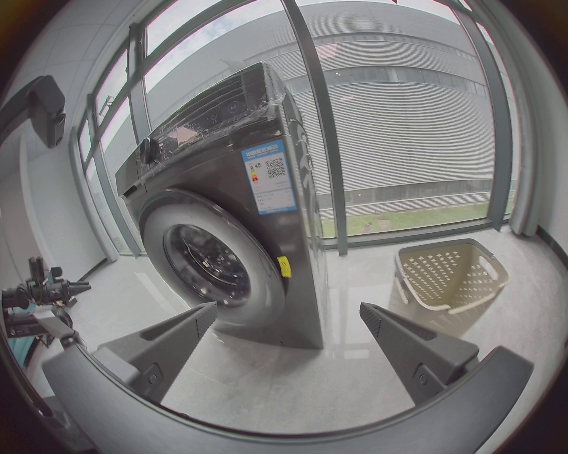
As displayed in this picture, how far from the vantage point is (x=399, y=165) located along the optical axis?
2.572ft

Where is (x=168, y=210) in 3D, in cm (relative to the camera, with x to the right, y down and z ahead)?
(-26.9, -3.8, 30.2)

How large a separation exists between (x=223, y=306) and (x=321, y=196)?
79.9cm

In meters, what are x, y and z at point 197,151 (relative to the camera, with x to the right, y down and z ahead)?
(-0.152, -0.130, 0.229)

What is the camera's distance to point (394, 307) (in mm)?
410

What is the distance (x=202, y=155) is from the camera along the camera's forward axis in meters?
0.233

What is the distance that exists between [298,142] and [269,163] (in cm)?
9.0

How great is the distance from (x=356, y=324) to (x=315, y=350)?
0.681ft

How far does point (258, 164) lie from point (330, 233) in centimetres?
90.4

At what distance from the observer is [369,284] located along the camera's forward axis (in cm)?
73.2

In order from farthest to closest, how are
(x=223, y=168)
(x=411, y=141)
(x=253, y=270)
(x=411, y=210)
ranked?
1. (x=411, y=210)
2. (x=411, y=141)
3. (x=253, y=270)
4. (x=223, y=168)

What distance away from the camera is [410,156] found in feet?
2.419

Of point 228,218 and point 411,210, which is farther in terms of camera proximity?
point 411,210

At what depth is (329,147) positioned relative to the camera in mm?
725

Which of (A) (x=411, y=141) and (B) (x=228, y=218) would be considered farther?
(A) (x=411, y=141)

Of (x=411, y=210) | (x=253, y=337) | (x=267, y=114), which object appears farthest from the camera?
(x=411, y=210)

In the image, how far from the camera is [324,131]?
0.692 m

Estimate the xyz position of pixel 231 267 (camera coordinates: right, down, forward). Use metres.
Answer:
(-0.181, 0.140, 0.499)

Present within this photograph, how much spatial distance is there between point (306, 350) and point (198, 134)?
30.01 inches

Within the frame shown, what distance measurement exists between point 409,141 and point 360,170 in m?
0.373

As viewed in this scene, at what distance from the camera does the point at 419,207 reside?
87.4 centimetres

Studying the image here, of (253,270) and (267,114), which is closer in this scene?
(267,114)

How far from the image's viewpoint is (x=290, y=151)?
0.212 meters
